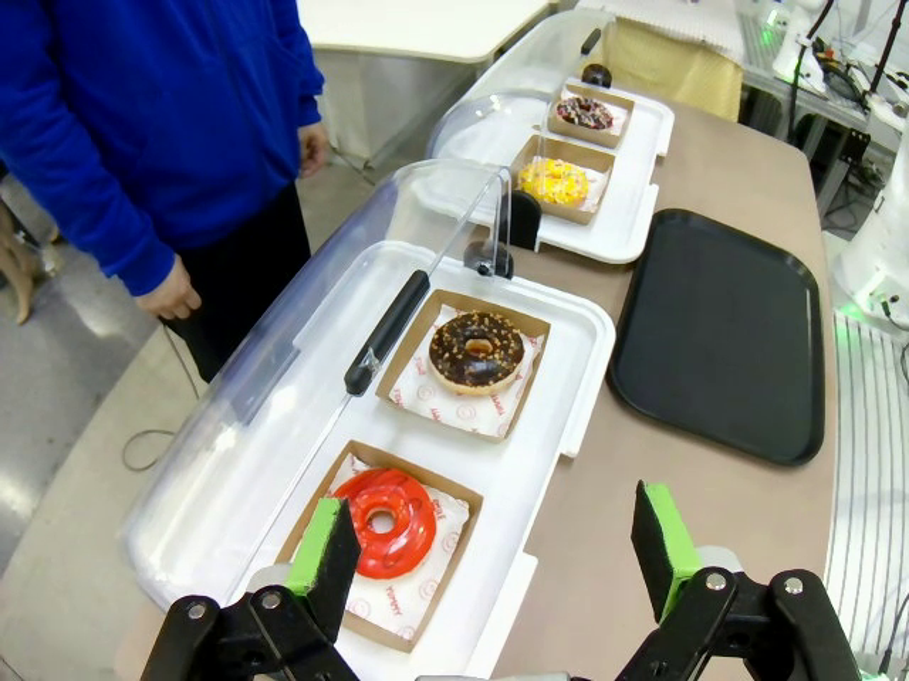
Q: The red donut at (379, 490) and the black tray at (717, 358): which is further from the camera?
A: black tray
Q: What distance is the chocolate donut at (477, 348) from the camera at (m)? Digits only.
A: 0.508
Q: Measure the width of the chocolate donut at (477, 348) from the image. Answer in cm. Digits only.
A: 9.2
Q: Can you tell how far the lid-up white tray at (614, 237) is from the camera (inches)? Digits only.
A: 24.9
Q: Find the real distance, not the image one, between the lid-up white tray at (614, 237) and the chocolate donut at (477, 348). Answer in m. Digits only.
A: 0.263
